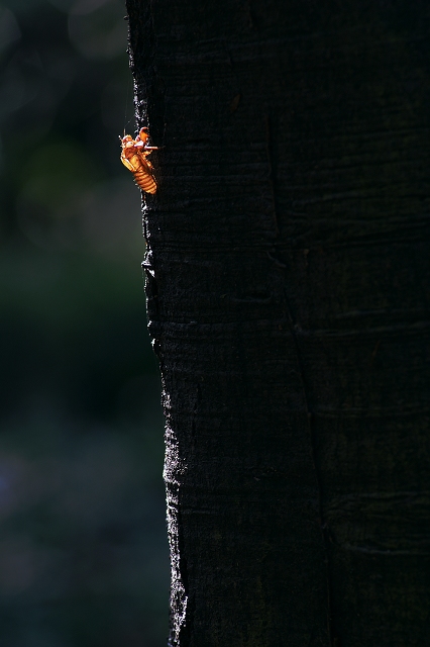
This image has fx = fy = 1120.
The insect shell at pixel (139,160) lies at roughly 20.6 in from the camera.
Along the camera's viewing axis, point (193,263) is 18.5 in out.
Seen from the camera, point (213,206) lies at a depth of 18.1 in.
